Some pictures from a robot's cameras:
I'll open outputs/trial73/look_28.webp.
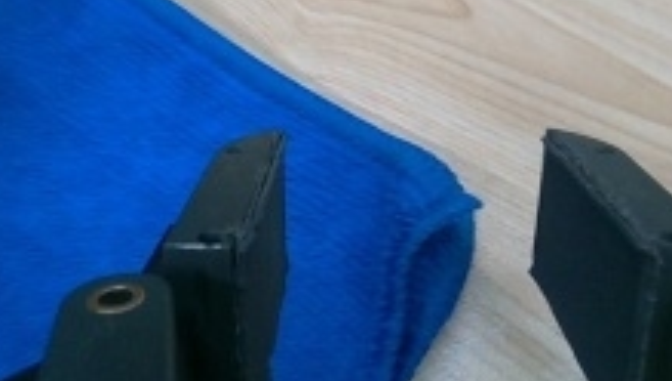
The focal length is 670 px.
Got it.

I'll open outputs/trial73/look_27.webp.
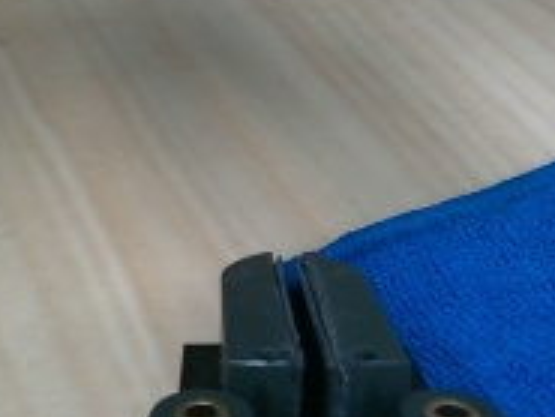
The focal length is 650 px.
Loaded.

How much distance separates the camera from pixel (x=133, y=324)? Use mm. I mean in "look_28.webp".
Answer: Approximately 65 mm
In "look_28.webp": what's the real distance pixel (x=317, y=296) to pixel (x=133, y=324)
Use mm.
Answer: Approximately 55 mm
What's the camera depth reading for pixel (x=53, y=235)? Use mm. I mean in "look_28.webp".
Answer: Approximately 133 mm
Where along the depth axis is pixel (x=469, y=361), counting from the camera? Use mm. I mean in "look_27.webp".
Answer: Approximately 106 mm
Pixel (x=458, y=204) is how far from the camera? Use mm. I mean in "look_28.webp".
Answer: Approximately 125 mm
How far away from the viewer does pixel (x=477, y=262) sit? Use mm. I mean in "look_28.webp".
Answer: Approximately 129 mm
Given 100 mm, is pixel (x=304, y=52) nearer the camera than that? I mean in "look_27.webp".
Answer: No
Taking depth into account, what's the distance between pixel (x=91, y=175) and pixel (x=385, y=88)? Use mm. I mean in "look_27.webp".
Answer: Approximately 76 mm
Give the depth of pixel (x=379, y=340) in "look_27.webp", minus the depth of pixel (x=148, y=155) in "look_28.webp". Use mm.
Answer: -63 mm
